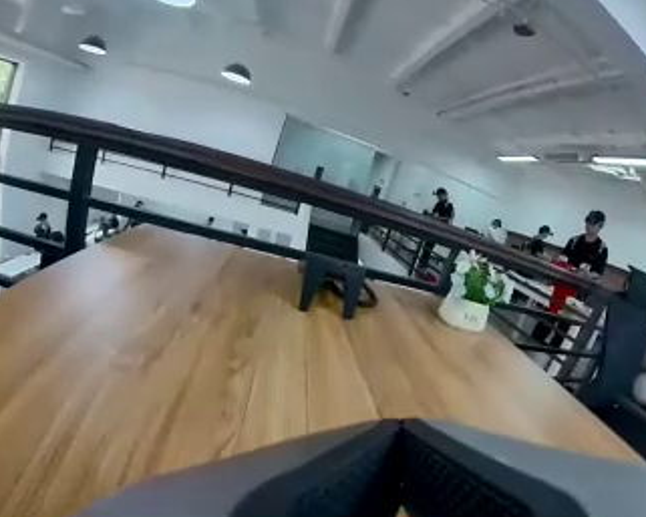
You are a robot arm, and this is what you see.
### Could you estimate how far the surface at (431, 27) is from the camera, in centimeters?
The camera's distance to the surface at (431, 27) comes out to 330.8 centimetres.

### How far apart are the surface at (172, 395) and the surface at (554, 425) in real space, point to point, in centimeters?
Measured point to point, the surface at (172, 395) and the surface at (554, 425) are 54.6 centimetres apart.

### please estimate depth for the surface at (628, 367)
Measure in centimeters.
In this image, the depth of the surface at (628, 367) is roughly 93.8 centimetres.

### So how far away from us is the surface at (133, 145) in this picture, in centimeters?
The range from the camera to the surface at (133, 145) is 81.2 centimetres.

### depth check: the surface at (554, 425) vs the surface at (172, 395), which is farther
Between the surface at (554, 425) and the surface at (172, 395), the more distant from the lens is the surface at (554, 425).

